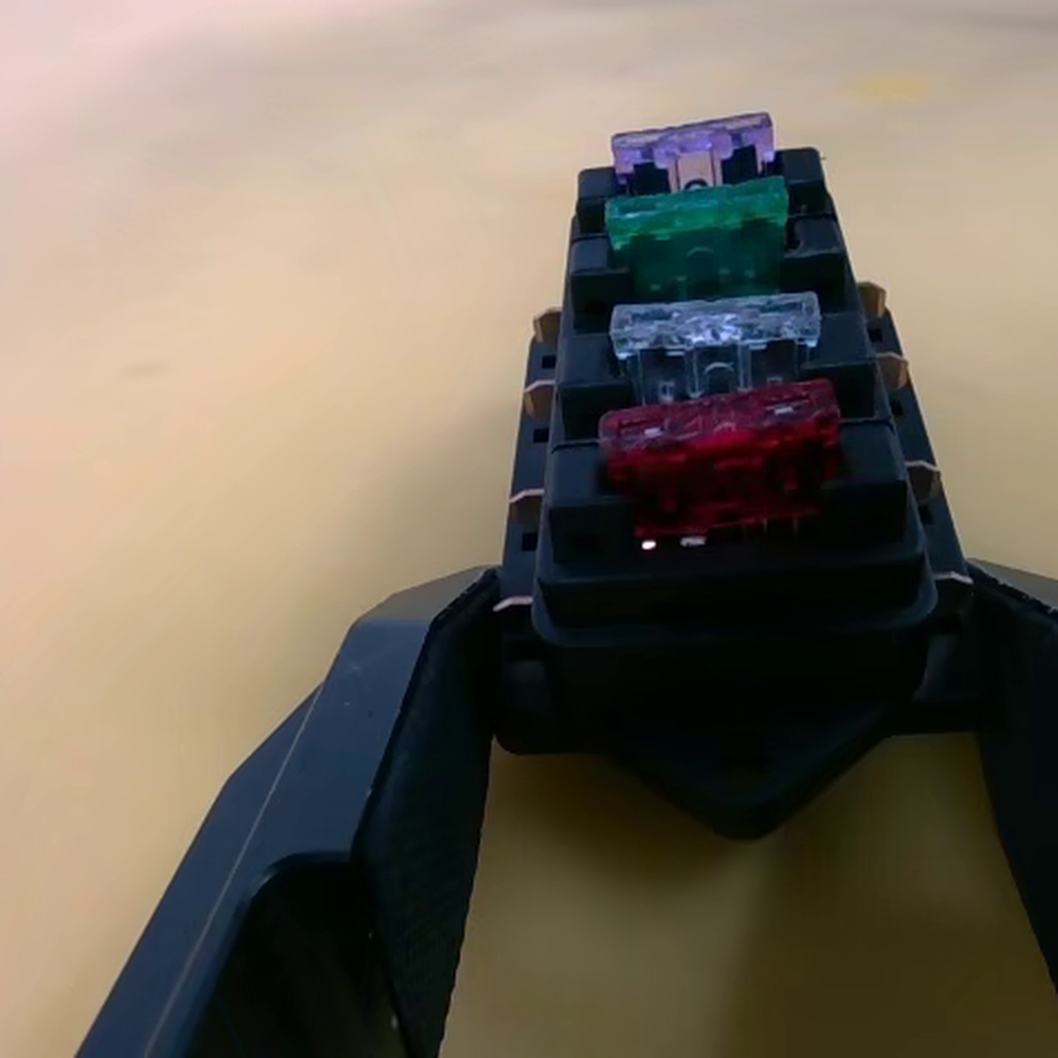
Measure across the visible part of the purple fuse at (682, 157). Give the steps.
Actual size ≈ 2.2 cm
Edge pixels: (614, 168), (772, 143)
Size in pixels = sqrt((772 - 614)^2 + (168 - 143)^2) = 160 px
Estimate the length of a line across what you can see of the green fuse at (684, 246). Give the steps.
Actual size ≈ 2.1 cm
Edge pixels: (619, 256), (784, 232)
Size in pixels = sqrt((784 - 619)^2 + (256 - 232)^2) = 167 px
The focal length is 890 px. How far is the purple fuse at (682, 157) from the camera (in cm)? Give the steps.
Depth = focal length * actual size / size in pixels = 890 * 2.2 / 160 = 12.2 cm
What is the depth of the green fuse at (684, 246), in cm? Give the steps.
Depth = focal length * actual size / size in pixels = 890 * 2.1 / 167 = 11.2 cm
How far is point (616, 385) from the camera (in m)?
0.094
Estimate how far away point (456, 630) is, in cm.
7.8
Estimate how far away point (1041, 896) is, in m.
0.072
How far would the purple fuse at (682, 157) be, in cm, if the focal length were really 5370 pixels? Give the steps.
Depth = focal length * actual size / size in pixels = 5370 * 2.2 / 160 = 73.8 cm
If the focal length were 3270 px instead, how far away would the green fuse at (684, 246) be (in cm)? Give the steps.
Depth = focal length * actual size / size in pixels = 3270 * 2.1 / 167 = 41.1 cm
